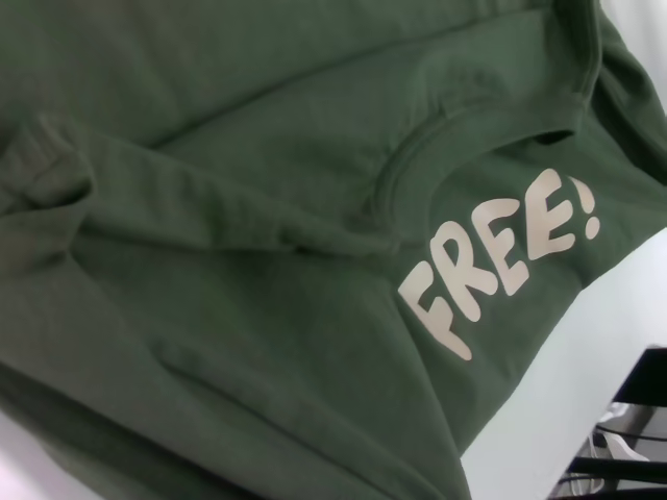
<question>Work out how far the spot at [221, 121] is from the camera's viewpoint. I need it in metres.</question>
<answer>0.232 metres.</answer>
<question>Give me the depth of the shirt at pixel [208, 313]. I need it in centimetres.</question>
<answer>It's roughly 21.4 centimetres from the lens.</answer>
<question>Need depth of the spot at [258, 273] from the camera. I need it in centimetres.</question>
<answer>Roughly 23.2 centimetres from the viewpoint.</answer>
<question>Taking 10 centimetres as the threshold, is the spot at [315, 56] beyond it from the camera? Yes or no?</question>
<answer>yes</answer>
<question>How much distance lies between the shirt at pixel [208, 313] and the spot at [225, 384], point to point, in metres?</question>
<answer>It's about 0.025 metres.</answer>
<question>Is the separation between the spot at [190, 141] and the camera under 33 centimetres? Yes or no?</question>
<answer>yes</answer>
